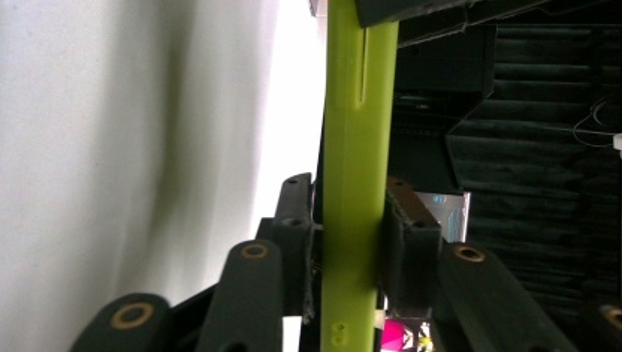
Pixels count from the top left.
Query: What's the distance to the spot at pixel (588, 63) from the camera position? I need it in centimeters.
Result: The spot at pixel (588, 63) sits about 247.3 cm away.
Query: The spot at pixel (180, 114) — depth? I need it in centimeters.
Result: It's about 11.0 cm away.
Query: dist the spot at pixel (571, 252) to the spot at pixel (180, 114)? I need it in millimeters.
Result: It's about 3388 mm.
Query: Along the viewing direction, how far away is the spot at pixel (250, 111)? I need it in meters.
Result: It's about 0.168 m away.
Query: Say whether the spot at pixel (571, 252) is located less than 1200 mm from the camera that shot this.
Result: No
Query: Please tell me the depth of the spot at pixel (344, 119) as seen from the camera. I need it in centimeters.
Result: Maybe 7.4 cm.
